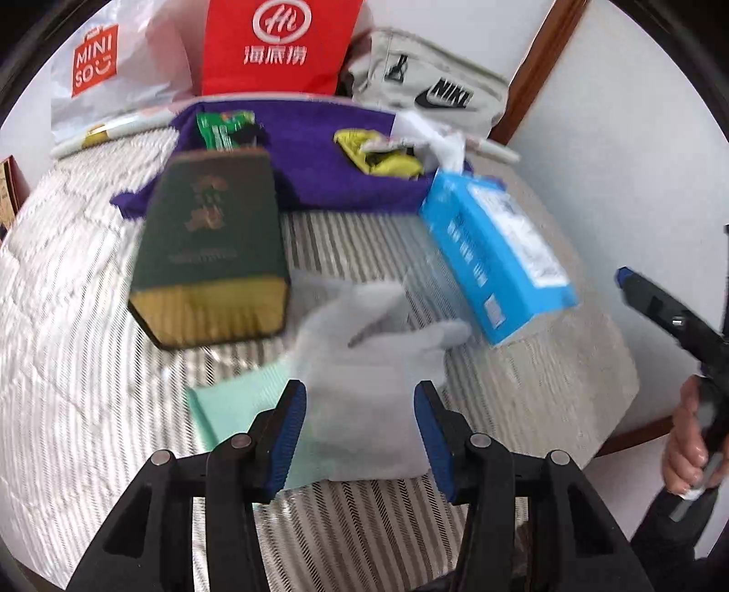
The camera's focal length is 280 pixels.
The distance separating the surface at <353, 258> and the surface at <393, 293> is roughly 6 centimetres.
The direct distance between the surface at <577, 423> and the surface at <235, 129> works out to 45 centimetres.
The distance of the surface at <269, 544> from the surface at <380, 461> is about 8 centimetres.
